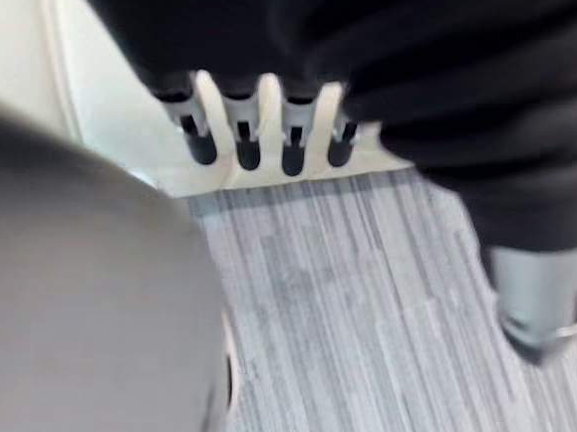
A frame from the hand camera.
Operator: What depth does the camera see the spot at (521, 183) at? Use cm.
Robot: 7.8
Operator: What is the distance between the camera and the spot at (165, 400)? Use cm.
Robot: 13.9
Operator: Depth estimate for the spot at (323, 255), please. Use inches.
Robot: 28.2
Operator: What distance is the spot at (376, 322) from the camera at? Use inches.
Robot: 29.1
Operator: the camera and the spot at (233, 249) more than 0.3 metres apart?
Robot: Yes.
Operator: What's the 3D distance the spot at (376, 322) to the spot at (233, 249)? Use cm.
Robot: 40.1
